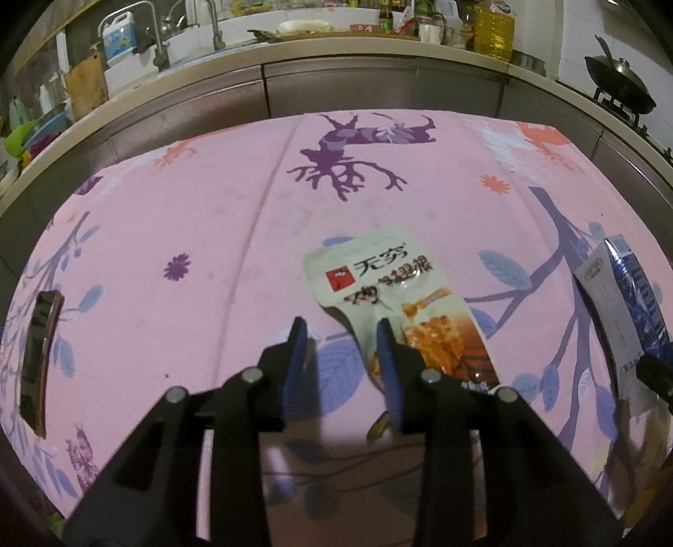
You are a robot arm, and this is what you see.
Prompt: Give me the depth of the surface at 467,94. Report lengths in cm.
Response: approx. 58.1 cm

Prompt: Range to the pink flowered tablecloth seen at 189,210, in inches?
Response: approx. 8.3 in

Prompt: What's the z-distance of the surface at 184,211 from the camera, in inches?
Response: approx. 8.3 in

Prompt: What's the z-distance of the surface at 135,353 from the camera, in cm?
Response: approx. 12.6 cm

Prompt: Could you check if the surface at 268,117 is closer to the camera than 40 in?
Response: yes

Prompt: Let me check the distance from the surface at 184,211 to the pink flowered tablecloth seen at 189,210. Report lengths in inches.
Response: approx. 0.3 in

